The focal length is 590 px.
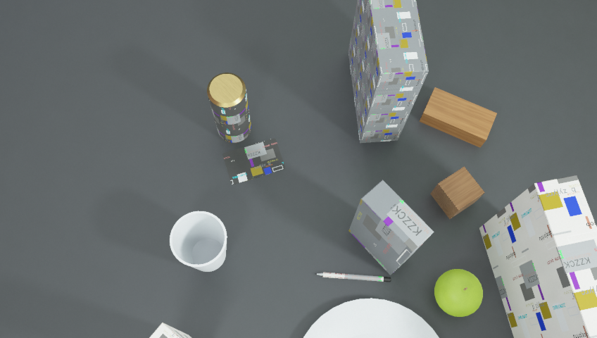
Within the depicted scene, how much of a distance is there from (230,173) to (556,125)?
520 millimetres

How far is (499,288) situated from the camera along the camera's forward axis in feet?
2.786

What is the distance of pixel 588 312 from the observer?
0.636 meters

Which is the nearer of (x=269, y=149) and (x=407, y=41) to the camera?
(x=407, y=41)

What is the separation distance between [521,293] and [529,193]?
0.156 m

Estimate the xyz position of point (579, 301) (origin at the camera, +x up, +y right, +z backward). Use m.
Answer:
(-0.143, 0.302, -0.640)

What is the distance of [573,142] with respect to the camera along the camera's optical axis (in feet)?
3.063

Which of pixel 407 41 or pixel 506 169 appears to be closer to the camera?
pixel 407 41

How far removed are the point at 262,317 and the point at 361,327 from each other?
0.138 meters

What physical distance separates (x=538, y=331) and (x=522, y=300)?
44mm

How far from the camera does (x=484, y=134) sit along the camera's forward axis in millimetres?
902

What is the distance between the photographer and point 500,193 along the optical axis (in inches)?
35.55

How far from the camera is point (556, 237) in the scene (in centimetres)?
66.3

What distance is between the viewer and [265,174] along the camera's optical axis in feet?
2.978

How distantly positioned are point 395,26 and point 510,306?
0.415 meters

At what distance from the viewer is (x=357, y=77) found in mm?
904

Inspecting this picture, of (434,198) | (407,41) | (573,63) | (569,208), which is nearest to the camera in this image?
(569,208)

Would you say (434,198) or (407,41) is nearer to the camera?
(407,41)

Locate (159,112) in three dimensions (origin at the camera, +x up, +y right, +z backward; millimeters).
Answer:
(90, -220, -941)

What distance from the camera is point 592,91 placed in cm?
96.5

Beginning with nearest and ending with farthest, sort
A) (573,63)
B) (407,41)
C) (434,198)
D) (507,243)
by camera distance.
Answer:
1. (407,41)
2. (507,243)
3. (434,198)
4. (573,63)

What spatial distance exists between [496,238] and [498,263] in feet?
0.126

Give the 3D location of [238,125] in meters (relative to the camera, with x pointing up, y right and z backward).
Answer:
(0.063, -0.088, -0.866)
